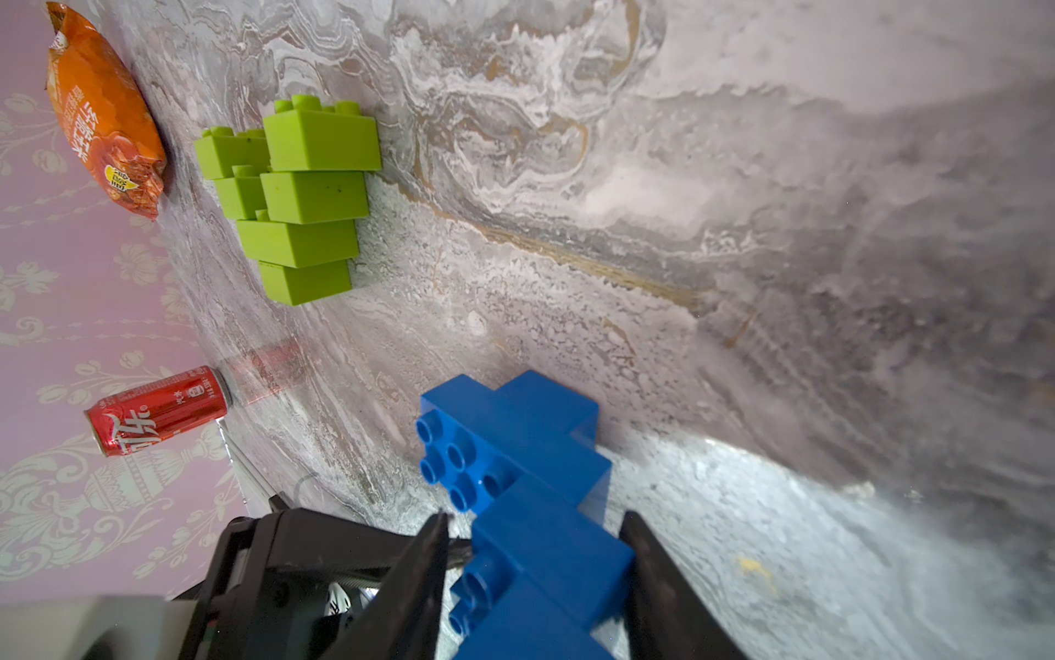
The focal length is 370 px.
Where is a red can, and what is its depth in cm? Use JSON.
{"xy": [137, 418], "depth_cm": 40.8}
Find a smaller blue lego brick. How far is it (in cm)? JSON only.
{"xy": [525, 631], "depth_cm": 6.7}
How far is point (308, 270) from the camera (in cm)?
18.8
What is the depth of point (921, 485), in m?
0.082
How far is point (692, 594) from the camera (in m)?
0.069
